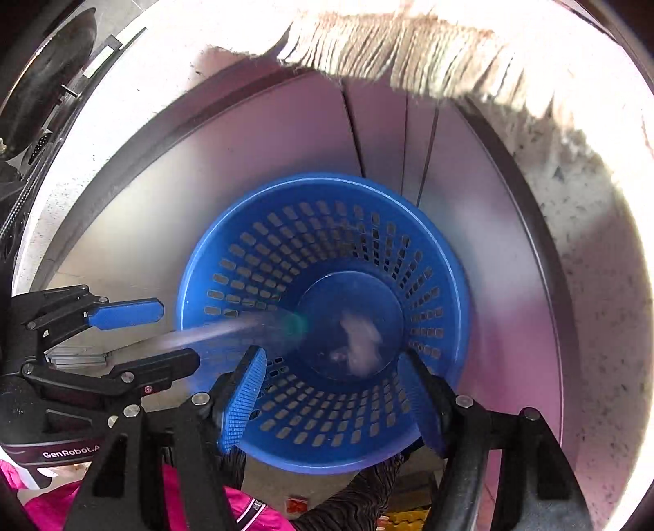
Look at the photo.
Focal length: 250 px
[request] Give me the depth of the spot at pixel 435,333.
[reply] 20.1 cm.
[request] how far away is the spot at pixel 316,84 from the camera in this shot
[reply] 13.7 cm.
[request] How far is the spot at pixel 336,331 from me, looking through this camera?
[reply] 36.7 cm.
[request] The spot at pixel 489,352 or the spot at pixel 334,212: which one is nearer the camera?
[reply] The spot at pixel 489,352.
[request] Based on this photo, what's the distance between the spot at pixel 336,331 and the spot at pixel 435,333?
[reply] 18.7 cm.
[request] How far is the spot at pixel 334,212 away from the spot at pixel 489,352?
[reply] 19.1 cm.
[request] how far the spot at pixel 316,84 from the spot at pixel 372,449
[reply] 27.2 cm.
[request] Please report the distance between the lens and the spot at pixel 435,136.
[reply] 15.1 cm.
